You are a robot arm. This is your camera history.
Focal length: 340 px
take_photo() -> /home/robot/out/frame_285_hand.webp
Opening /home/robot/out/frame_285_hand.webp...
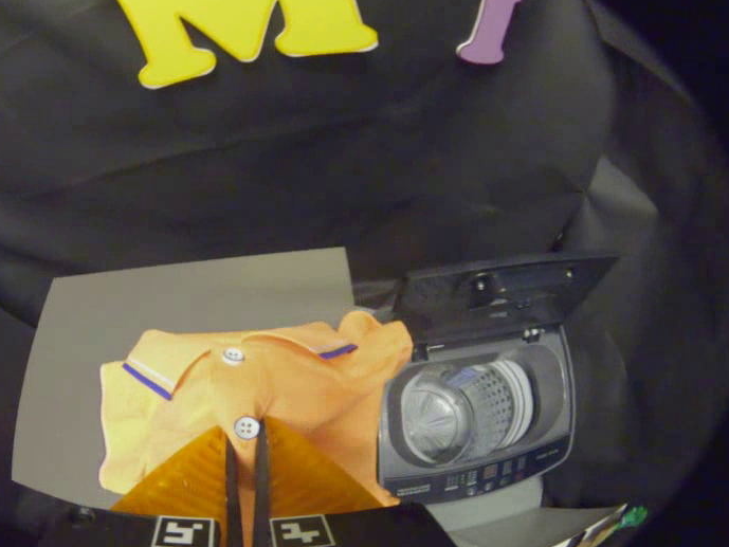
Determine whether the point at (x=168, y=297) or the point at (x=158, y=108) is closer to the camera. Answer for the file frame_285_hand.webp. The point at (x=168, y=297)
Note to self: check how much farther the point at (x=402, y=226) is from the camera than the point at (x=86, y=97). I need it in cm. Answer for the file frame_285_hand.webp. 65.0 cm
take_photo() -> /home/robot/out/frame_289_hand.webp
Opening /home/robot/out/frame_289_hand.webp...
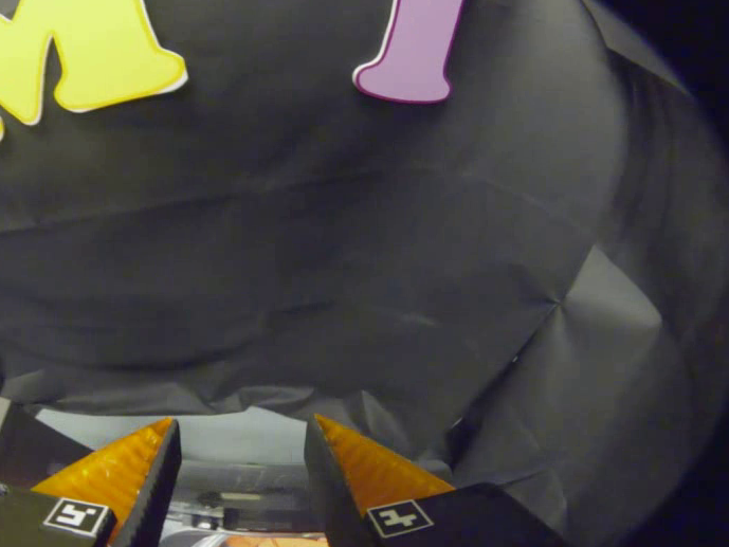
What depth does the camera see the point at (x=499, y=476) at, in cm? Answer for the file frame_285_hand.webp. 46.1 cm
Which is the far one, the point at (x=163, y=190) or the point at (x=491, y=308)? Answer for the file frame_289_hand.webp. The point at (x=491, y=308)
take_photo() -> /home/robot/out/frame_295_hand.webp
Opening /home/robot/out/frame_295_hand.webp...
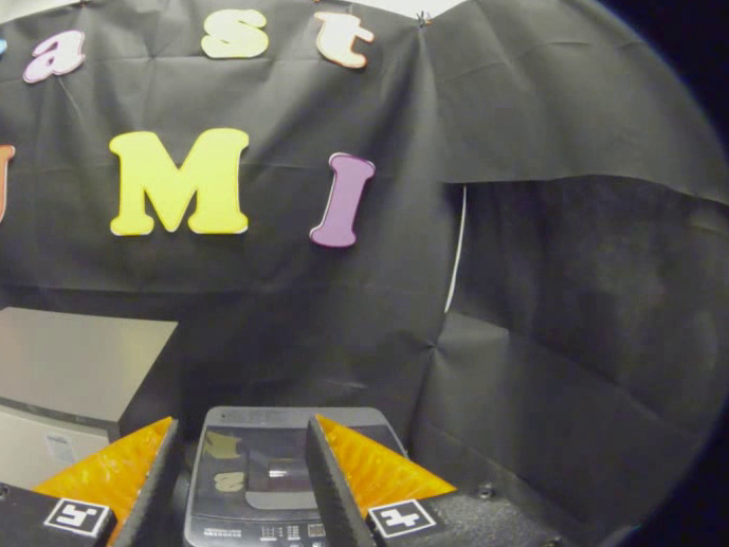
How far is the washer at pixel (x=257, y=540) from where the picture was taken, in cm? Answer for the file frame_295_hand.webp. 30.8 cm
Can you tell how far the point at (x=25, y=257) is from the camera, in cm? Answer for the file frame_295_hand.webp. 59.1 cm
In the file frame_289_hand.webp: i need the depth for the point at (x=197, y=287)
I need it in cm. 54.9 cm
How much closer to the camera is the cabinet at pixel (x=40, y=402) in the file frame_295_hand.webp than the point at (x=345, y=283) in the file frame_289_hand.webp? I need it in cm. 44.6 cm
